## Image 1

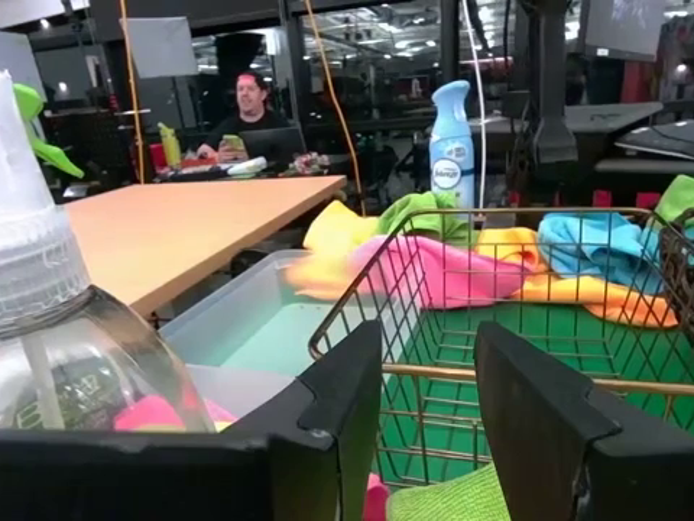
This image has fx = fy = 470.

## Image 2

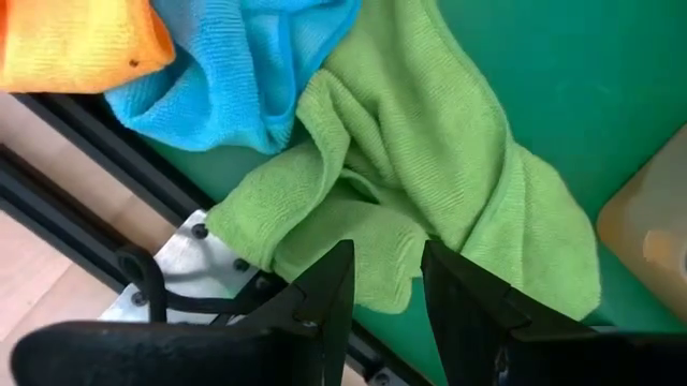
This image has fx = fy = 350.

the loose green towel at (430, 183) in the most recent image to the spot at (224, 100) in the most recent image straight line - 11 cm.
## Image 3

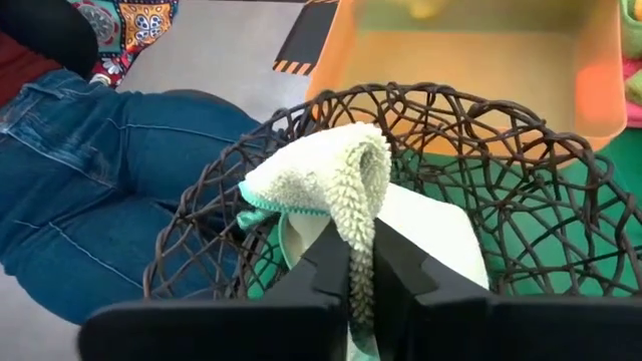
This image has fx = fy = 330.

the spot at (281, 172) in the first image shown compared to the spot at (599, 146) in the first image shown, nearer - The spot at (599, 146) in the first image shown.
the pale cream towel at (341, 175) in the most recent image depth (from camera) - 9 cm.
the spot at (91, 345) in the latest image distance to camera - 4 cm.
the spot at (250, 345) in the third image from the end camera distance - 50 cm.
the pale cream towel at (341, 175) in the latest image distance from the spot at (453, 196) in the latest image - 23 cm.
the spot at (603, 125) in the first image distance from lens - 99 cm.
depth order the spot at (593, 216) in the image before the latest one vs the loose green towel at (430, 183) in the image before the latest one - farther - The spot at (593, 216) in the image before the latest one.
